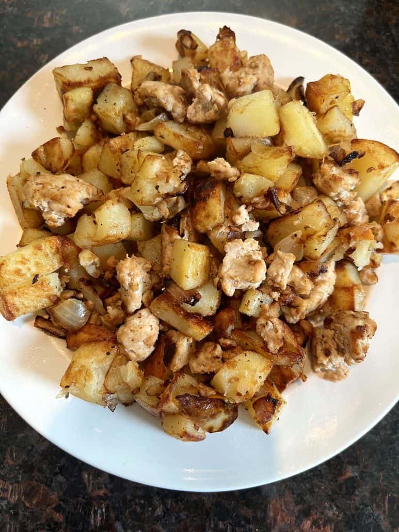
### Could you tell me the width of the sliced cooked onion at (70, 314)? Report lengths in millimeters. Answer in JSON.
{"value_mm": 19}

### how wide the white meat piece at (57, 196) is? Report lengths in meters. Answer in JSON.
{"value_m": 0.030}

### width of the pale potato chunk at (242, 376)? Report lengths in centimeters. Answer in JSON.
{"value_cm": 2.3}

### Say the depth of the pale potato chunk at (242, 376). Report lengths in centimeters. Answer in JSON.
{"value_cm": 33.9}

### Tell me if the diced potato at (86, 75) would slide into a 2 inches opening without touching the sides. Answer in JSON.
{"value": true}

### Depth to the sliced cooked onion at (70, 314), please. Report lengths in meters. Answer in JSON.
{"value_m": 0.351}

